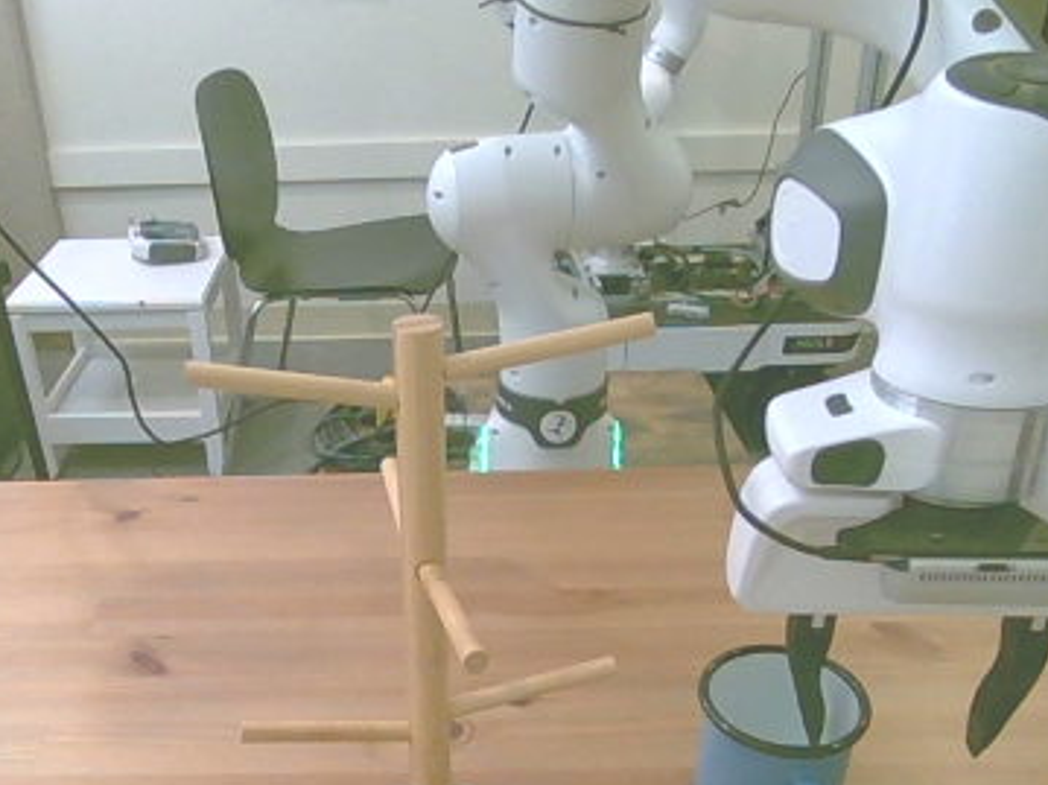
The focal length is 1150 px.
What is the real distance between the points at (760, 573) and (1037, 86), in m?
0.240
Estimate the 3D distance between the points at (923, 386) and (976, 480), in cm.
4.9
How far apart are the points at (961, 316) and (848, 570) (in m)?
0.138
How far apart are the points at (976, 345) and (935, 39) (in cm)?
24.1
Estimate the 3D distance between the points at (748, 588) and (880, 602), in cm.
6.5
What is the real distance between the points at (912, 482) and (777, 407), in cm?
7.7
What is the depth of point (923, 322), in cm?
49.9
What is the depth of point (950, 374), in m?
0.497
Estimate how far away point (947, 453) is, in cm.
50.9
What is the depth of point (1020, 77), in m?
0.457
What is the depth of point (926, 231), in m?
0.483
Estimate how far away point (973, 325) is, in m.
0.483
